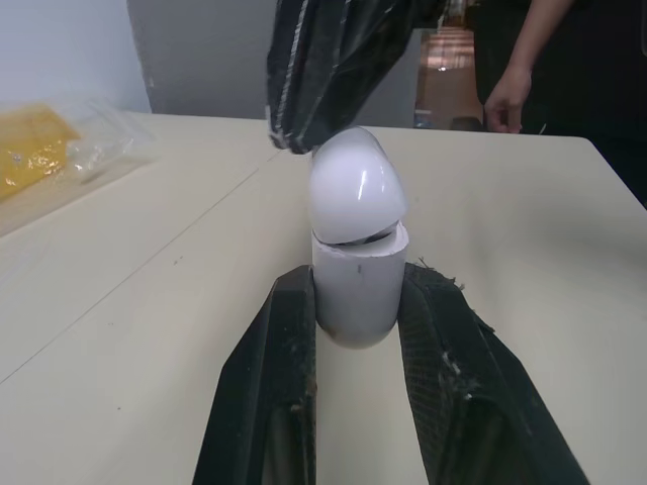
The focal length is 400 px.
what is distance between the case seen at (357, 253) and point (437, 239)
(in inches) Around 9.9 inches.
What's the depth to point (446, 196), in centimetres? About 37.4 centimetres from the camera.
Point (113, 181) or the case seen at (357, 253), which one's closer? The case seen at (357, 253) is closest.
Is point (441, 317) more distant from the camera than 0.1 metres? no
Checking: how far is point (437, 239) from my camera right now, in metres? Estimated at 0.312 metres.
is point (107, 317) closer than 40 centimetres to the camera yes
